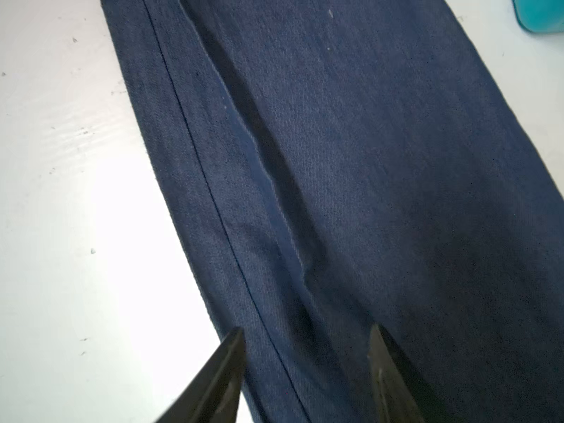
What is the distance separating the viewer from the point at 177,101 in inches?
5.95

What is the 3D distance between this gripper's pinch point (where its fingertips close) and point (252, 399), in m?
0.076

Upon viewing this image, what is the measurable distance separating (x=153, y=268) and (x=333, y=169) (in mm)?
121

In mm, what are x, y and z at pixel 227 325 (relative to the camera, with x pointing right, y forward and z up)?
(-31, 145, -62)

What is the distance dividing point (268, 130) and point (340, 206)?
6.3 centimetres

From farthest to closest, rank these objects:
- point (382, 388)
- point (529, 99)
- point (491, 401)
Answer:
point (529, 99) → point (491, 401) → point (382, 388)

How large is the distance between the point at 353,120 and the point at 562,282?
173 mm

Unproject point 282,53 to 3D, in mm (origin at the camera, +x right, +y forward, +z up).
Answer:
(1, 153, 97)

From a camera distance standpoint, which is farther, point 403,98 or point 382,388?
point 403,98

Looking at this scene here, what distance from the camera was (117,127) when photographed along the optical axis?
0.152 meters

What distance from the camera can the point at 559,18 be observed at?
13.9cm

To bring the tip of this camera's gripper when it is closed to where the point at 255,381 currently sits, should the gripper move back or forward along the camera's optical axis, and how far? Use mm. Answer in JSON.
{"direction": "forward", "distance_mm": 48}

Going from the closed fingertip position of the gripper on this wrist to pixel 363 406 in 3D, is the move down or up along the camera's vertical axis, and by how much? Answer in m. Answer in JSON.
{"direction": "down", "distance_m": 0.063}

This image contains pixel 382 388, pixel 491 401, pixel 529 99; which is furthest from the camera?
pixel 529 99

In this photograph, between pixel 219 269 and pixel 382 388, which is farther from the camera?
pixel 219 269

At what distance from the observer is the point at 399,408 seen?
60mm

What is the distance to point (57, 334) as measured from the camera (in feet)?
0.480

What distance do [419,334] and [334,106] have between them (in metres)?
0.146

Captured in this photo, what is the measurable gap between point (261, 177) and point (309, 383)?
119 millimetres

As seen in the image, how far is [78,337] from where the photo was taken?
14.6 cm

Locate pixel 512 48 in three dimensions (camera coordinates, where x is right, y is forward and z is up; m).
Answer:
(0.174, 0.159, 0.115)

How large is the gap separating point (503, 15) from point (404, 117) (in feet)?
0.388

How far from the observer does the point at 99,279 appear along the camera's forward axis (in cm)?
14.8

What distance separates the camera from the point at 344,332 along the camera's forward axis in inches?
5.67

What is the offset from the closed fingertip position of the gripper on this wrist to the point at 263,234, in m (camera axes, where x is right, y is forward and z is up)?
(-0.020, 0.051, 0.036)

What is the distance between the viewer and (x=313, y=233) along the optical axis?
14.5cm

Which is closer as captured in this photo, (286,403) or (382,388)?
(382,388)
